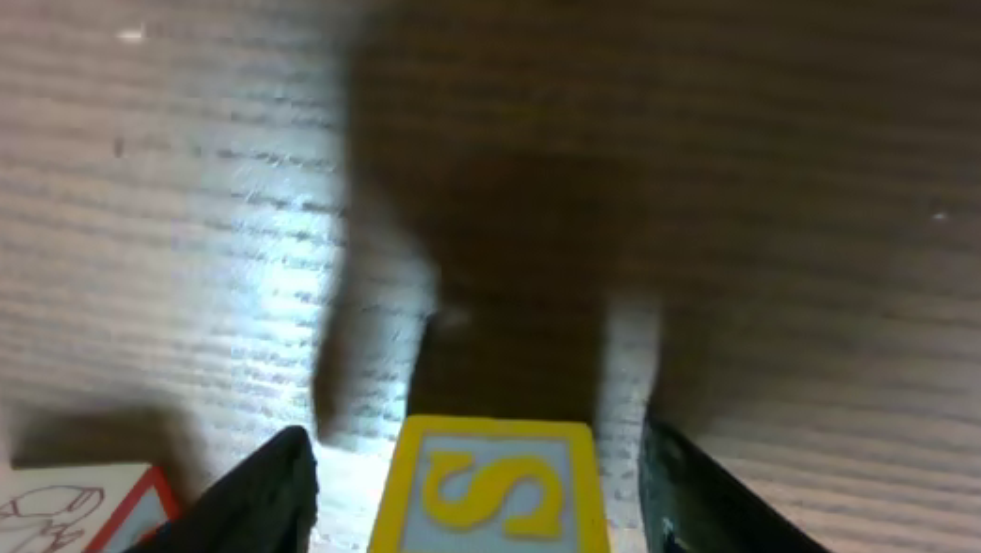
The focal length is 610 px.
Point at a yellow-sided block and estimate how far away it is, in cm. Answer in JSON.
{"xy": [491, 520], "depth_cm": 7.8}
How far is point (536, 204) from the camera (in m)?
0.08
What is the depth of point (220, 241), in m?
0.09
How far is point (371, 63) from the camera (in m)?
0.08
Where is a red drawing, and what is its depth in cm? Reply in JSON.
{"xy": [44, 510], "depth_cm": 9.9}
